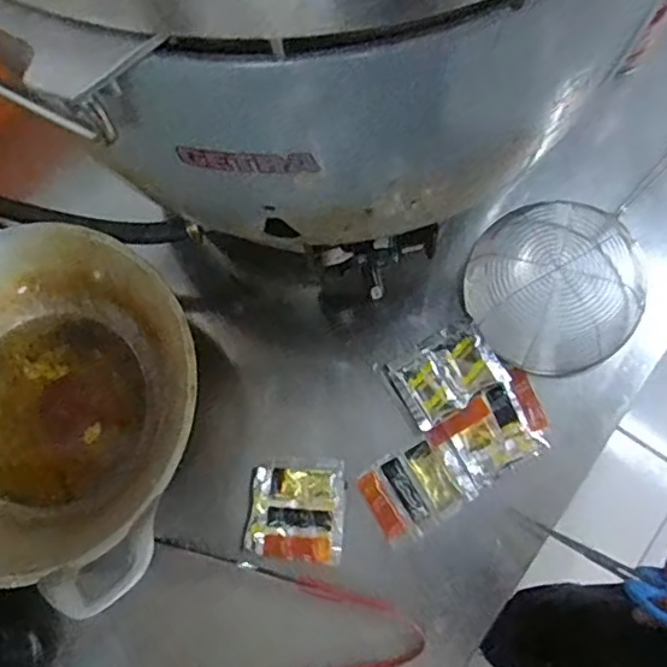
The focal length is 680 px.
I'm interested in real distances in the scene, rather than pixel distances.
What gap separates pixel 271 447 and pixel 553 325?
0.27m

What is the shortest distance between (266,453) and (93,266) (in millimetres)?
217

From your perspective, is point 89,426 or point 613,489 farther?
point 613,489

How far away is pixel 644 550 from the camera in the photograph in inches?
65.63

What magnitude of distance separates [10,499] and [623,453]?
56.79 inches

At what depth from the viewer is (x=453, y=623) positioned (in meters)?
0.54

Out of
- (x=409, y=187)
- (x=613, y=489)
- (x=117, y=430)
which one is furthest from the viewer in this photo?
(x=613, y=489)

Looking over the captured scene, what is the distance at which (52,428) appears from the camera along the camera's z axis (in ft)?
1.94

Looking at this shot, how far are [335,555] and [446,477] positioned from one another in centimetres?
11.4

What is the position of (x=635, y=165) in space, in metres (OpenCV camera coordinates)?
(0.297, -0.165, 0.665)

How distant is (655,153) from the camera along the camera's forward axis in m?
0.67

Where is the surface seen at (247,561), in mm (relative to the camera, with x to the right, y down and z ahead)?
(-71, 189, 560)

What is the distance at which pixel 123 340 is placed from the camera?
595mm

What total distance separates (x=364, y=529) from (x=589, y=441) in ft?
0.68

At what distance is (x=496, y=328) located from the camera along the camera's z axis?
593 millimetres

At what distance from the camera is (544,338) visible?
590mm

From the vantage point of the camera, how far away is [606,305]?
584mm

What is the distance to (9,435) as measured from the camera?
0.59 m

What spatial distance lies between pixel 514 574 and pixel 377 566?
0.11 metres

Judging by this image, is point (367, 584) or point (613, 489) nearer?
point (367, 584)

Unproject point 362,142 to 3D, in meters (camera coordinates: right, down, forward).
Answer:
(0.020, -0.130, 0.461)

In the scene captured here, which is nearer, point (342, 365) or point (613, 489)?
point (342, 365)

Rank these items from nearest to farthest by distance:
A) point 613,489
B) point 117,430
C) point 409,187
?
point 409,187 < point 117,430 < point 613,489
